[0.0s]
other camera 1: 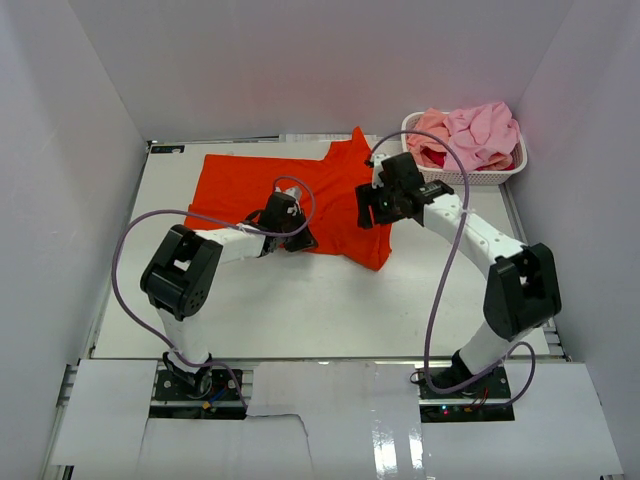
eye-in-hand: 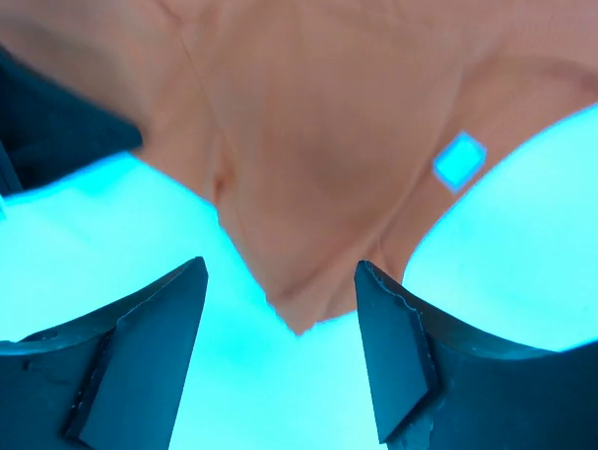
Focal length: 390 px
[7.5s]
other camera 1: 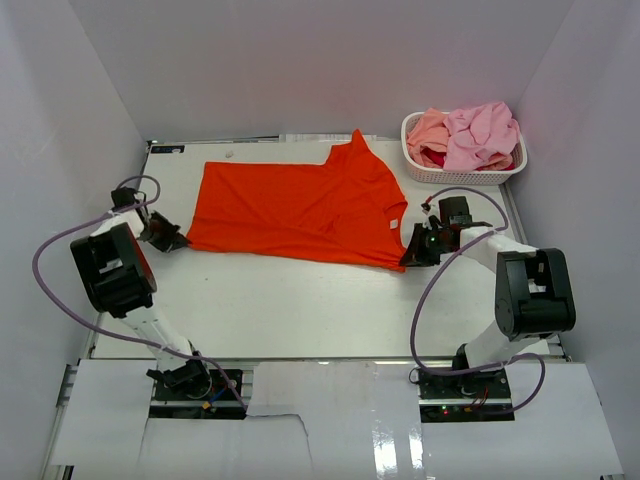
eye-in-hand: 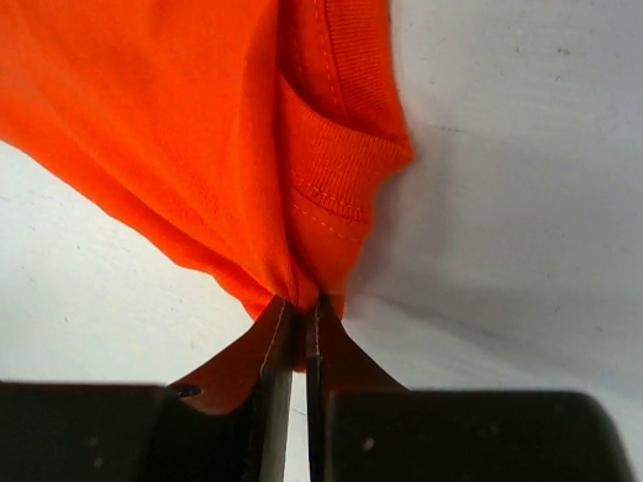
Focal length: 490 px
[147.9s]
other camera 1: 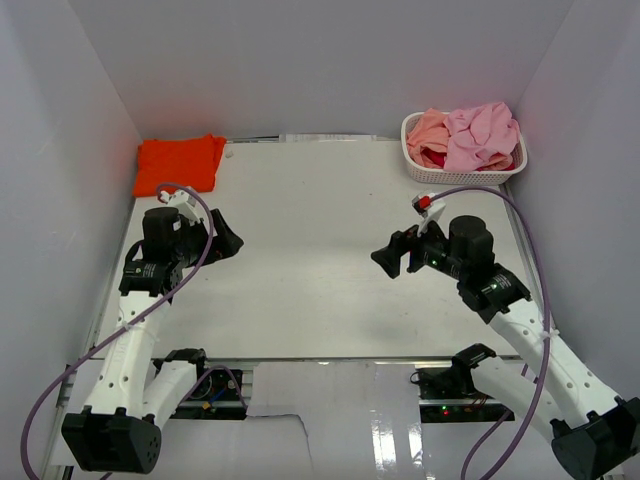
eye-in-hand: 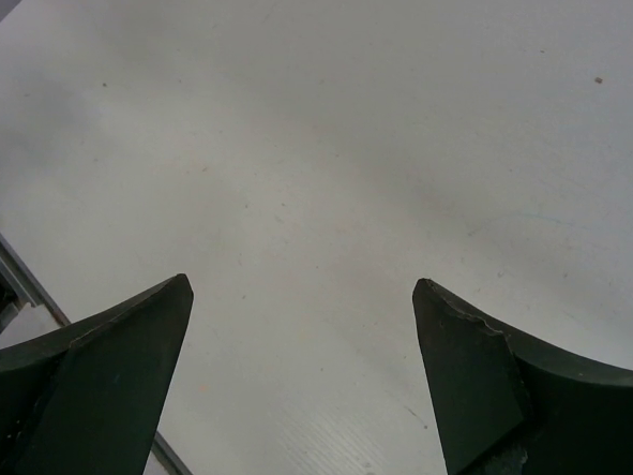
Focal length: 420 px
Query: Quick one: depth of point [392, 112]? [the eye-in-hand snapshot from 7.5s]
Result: About 12.1 centimetres.
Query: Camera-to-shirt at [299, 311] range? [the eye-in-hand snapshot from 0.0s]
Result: Roughly 28.1 centimetres from the viewpoint.
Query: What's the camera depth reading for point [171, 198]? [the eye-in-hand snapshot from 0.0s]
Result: Roughly 28.0 centimetres.
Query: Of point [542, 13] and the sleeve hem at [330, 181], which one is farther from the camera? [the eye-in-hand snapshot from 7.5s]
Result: The more distant is the sleeve hem at [330, 181].
